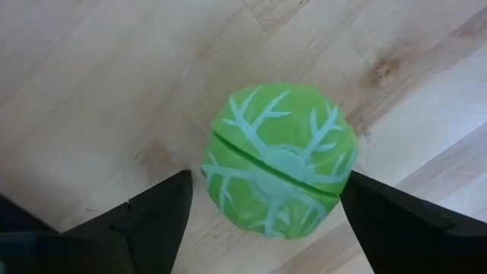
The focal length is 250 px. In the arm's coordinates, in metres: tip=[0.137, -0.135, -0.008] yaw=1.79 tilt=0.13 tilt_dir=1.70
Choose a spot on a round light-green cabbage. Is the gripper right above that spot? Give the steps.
Round light-green cabbage: at (278, 159)
Going straight down, the gripper lands at: (268, 182)
Gap right in the image: about -0.004 m
Gap up in the image: about 0.024 m
Image right, in the arm's axes = (cos(yaw), sin(yaw)) = (cos(1.79), sin(1.79)) = (-0.217, 0.976)
Image up, in the arm's axes = (-sin(yaw), cos(yaw)) = (-0.976, -0.217)
Move = gap right * image right + gap up * image up = -0.004 * (-0.217, 0.976) + 0.024 * (-0.976, -0.217) = (-0.023, -0.009) m
New position = tip + move = (0.137, -0.135) + (-0.023, -0.009) = (0.114, -0.144) m
Length of the move = sqrt((-0.023)^2 + (-0.009)^2) = 0.025 m
Lined up (within 0.02 m)? 0.025 >= 0.02, so no
